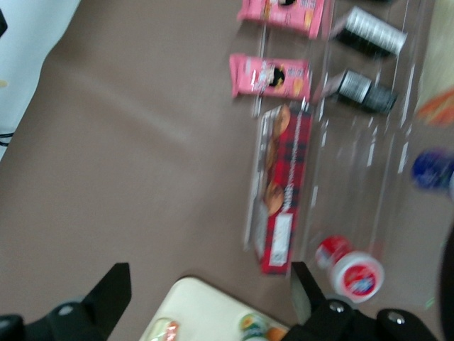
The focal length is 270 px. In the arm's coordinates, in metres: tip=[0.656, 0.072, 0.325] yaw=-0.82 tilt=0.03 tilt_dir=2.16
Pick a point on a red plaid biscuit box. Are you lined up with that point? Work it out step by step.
Red plaid biscuit box: at (286, 124)
Where the gripper would land: (230, 177)
Offset right in the picture ≈ 0.078 m
Offset up in the picture ≈ 0.086 m
Picture right, in the arm's axes = (cos(yaw), sin(yaw)) = (cos(-0.82), sin(-0.82)) = (0.682, -0.731)
Picture up, in the arm's axes = (-sin(yaw), cos(yaw)) = (0.731, 0.682)
Move = offset right × picture right + offset up × picture up = 0.078 × (0.682, -0.731) + 0.086 × (0.731, 0.682) = (0.116, 0.002) m
Target = tip + move = (0.656, 0.072) + (0.116, 0.002) = (0.772, 0.074) m
Length of the move = √(0.116² + 0.002²) = 0.116 m
Lined up (within 0.02 m)? 0.116 ≥ 0.02, so no
